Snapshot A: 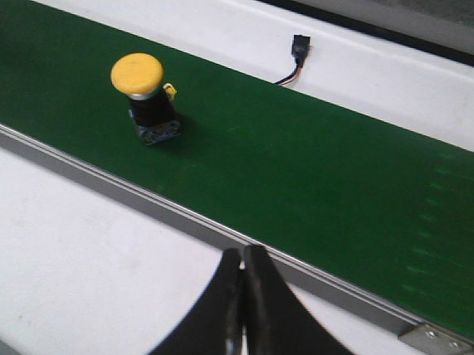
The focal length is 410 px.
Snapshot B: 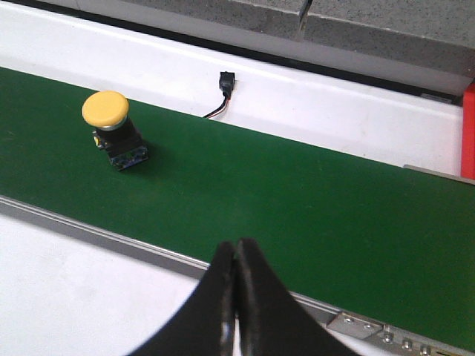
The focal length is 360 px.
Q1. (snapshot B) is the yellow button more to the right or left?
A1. Left.

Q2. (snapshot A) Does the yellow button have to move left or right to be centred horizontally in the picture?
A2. Right.

